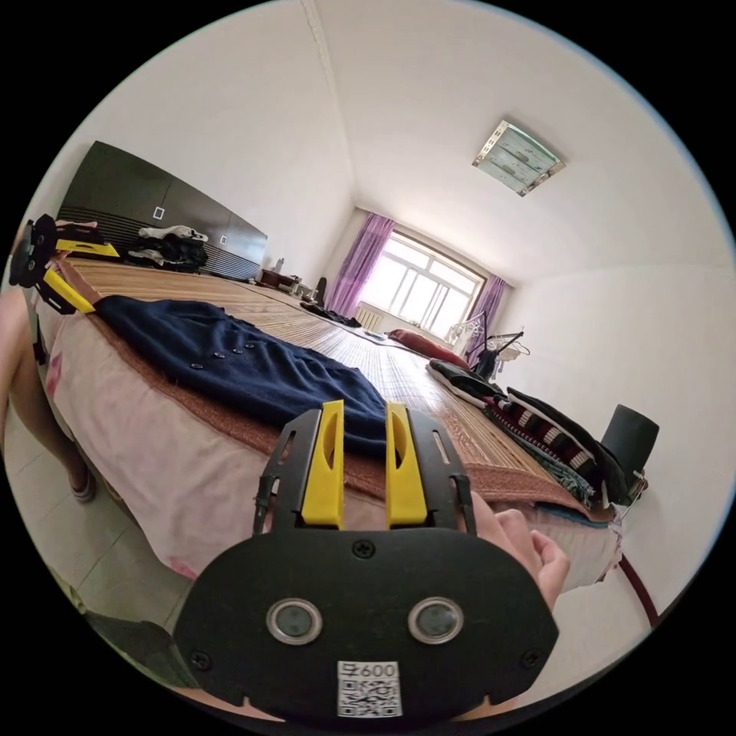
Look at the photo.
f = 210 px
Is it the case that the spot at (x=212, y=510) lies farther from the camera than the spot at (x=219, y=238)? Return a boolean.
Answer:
false
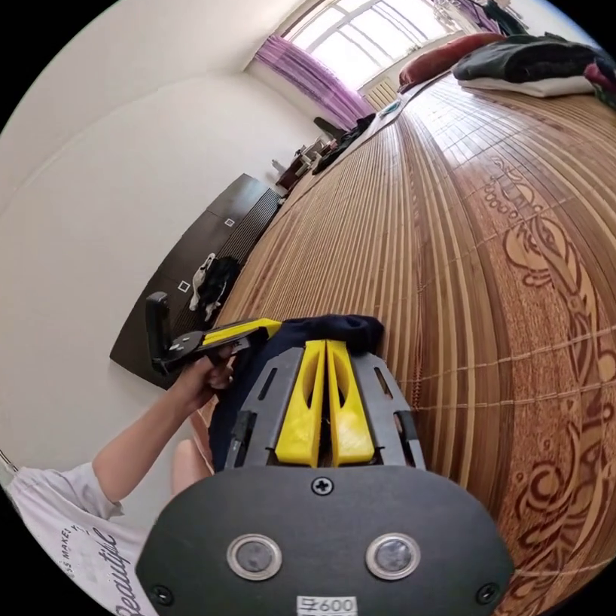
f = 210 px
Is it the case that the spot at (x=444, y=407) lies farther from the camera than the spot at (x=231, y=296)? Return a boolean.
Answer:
false
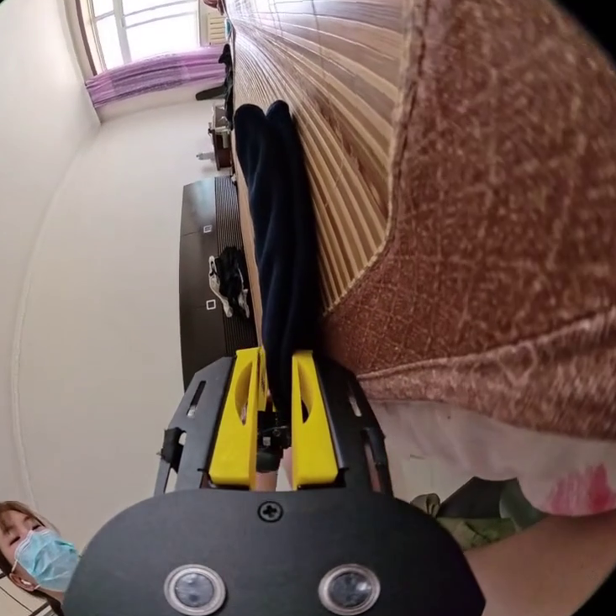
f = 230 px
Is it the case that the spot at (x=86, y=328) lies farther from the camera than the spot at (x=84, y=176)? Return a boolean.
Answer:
false
